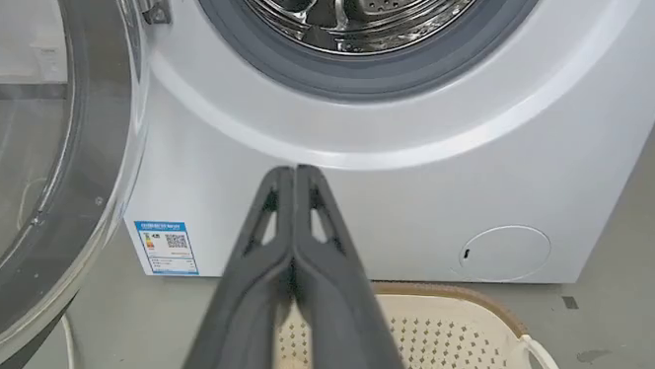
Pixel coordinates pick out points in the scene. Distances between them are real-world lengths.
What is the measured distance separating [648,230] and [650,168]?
6.75 inches

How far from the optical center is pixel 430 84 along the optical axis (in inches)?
19.74

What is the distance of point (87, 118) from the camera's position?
31.7 cm

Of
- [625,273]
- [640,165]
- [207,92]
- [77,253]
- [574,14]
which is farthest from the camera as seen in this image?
[640,165]

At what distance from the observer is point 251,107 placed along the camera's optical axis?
52.5 cm

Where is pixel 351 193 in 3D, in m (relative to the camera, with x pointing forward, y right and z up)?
(0.578, 0.026, -0.011)

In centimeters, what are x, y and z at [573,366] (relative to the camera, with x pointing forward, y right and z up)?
(63.0, 30.8, -22.9)

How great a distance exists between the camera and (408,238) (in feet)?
2.063

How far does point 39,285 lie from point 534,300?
2.075ft

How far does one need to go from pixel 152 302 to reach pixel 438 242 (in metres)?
0.412

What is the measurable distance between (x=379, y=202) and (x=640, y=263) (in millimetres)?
450

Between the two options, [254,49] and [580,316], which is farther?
[580,316]

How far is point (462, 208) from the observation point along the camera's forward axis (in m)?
0.592

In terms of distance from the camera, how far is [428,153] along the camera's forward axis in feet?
1.786

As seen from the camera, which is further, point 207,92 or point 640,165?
point 640,165

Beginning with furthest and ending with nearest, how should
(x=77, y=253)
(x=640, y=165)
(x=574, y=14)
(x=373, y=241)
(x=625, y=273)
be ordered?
(x=640, y=165)
(x=625, y=273)
(x=373, y=241)
(x=574, y=14)
(x=77, y=253)

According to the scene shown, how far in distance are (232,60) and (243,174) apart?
13.7 cm

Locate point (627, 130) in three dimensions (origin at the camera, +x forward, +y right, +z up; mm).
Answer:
(509, 312, 56)

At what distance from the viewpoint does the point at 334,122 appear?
0.535 m

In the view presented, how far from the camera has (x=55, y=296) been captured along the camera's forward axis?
0.283 meters

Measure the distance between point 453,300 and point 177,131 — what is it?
1.153 ft

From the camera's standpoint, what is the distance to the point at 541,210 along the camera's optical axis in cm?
59.1

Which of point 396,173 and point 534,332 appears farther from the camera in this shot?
point 534,332
